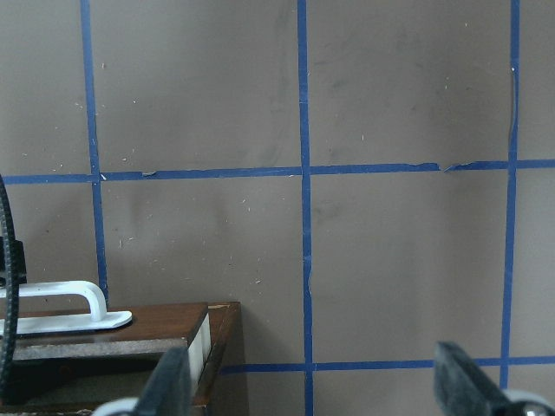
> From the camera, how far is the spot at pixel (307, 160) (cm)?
46.0 cm
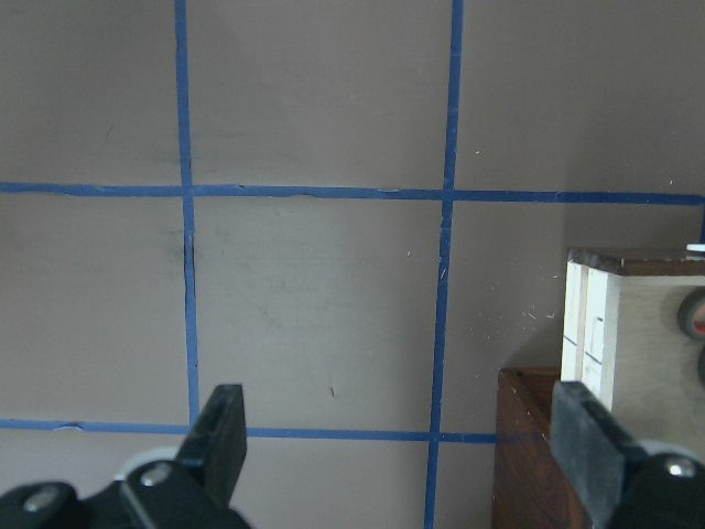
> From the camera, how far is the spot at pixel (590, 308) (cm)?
32.6 cm
